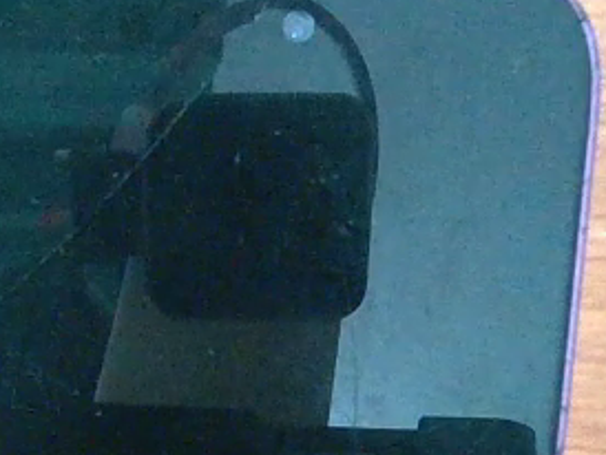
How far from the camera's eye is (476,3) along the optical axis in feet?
0.280

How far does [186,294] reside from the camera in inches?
3.28

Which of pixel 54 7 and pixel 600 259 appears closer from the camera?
pixel 54 7

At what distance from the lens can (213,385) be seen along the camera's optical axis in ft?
0.275

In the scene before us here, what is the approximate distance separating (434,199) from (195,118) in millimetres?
24

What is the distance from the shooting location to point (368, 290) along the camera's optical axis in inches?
3.35

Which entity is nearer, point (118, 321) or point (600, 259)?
point (118, 321)

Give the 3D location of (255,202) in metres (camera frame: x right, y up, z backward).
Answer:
(-0.005, 0.002, -0.084)

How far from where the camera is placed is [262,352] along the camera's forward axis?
0.084m

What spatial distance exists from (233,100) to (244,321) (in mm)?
21

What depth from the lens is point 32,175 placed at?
0.268ft

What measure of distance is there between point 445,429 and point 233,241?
0.091 ft

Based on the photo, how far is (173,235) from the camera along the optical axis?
8.3 centimetres

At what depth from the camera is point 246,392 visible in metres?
0.084

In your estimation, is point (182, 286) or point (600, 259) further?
point (600, 259)

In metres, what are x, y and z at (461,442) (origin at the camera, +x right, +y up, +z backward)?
(0.015, -0.021, -0.086)

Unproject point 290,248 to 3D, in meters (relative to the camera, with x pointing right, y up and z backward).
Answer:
(-0.001, -0.002, -0.084)

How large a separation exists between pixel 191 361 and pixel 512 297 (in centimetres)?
3.1

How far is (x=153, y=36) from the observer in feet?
0.271

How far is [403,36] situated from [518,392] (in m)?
0.036
